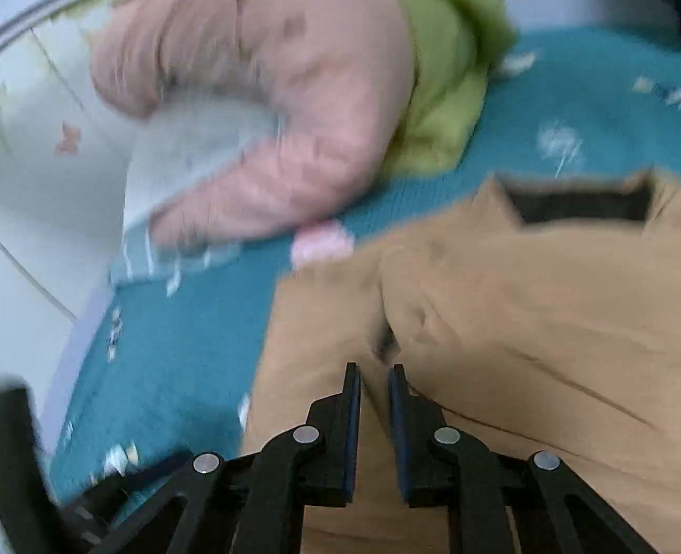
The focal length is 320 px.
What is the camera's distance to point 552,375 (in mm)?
125

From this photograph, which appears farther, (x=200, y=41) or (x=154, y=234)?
(x=154, y=234)

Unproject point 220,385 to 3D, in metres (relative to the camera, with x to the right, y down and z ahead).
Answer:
(-0.128, 0.111, 0.309)

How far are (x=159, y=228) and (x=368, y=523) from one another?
1.615ft

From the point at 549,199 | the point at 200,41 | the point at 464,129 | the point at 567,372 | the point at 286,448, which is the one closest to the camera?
the point at 286,448

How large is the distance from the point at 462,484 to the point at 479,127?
40.7 centimetres

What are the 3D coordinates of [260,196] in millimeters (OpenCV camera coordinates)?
(-91, -91, 352)

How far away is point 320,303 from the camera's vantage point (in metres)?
0.236

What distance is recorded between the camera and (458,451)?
0.068 m

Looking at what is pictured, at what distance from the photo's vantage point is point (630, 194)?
166mm

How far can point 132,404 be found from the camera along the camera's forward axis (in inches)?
15.36

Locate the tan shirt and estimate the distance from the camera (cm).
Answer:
(554,345), 13.2 cm

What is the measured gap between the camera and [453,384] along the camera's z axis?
147mm

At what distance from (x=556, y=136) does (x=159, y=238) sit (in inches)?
22.70

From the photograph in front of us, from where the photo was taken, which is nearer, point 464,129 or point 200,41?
point 200,41

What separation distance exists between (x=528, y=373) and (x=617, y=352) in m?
0.052

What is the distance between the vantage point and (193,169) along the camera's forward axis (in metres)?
0.387

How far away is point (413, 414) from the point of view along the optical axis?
90 millimetres
